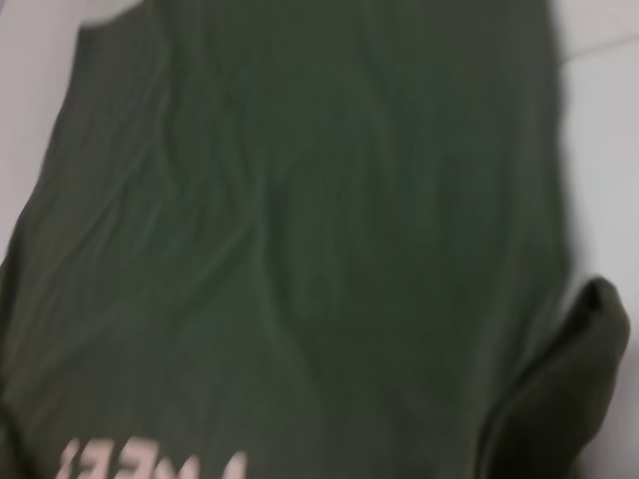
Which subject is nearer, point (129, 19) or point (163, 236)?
point (163, 236)

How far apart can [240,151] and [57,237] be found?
21.0 centimetres

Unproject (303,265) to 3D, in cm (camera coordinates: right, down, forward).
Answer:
(-1.4, 1.4, 36.2)

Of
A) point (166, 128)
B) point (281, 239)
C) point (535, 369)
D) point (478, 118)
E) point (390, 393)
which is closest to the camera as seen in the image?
point (535, 369)

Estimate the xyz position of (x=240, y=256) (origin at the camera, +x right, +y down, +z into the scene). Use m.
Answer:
(-0.056, 0.010, 0.396)

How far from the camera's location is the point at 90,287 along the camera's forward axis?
479mm

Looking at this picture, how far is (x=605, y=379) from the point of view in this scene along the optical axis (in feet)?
0.802

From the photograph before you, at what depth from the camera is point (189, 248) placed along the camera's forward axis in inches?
16.94

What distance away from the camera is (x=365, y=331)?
31.7 cm

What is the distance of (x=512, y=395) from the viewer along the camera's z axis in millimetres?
260

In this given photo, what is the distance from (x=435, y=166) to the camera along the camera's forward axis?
0.338 m

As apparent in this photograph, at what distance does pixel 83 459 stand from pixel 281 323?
173 millimetres

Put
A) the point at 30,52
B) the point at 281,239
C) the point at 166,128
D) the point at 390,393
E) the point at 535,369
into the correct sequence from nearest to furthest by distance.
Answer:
1. the point at 535,369
2. the point at 390,393
3. the point at 281,239
4. the point at 166,128
5. the point at 30,52

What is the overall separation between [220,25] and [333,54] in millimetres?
158

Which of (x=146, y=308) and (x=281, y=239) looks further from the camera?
(x=146, y=308)

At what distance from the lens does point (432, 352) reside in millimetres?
290

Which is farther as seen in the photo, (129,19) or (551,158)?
(129,19)

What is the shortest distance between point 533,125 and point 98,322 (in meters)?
0.332

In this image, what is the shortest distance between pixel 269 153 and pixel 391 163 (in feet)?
0.347

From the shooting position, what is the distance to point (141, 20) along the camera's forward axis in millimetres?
637

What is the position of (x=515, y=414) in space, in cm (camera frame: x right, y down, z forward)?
(8.0, 7.2, 25.5)

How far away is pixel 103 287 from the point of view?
47.0 centimetres

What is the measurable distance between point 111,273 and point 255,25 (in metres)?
0.234
